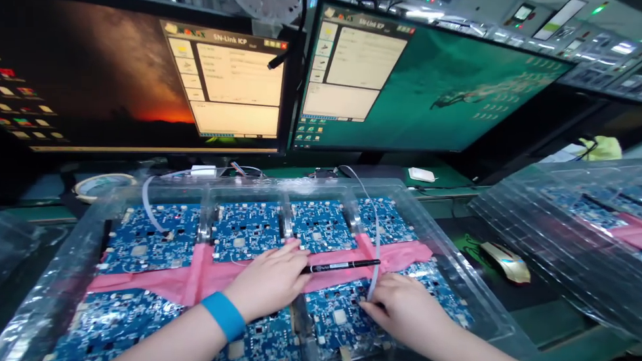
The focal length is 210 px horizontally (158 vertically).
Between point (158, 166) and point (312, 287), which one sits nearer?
point (312, 287)

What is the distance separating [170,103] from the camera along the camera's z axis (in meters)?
0.338

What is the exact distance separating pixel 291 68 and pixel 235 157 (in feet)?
1.069

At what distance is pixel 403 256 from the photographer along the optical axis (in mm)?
363

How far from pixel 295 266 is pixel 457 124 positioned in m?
0.582

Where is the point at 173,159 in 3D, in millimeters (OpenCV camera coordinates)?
(-333, -61, 467)

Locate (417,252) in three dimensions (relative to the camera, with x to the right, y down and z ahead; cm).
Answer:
(17.6, 17.5, 37.4)

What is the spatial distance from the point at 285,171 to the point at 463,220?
0.519 m

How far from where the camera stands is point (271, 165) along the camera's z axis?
0.586 meters

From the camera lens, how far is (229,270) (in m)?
0.292

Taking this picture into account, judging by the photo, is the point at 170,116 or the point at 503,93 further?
the point at 503,93

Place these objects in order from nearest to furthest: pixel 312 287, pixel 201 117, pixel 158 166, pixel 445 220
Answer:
pixel 312 287 < pixel 201 117 < pixel 158 166 < pixel 445 220

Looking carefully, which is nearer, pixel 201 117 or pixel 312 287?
pixel 312 287

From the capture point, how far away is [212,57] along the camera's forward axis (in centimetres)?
29.5

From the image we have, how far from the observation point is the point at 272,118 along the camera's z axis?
1.341 feet

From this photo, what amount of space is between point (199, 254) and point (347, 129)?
42.1 cm

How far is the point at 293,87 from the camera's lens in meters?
0.362

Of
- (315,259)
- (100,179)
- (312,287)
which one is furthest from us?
(100,179)

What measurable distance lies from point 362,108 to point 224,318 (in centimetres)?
47.3

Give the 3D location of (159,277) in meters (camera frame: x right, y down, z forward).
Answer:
(-0.222, 0.176, 0.271)

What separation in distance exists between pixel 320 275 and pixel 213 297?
14.9 cm

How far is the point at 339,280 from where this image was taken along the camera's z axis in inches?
11.78

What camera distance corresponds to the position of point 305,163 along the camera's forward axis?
61.0 cm
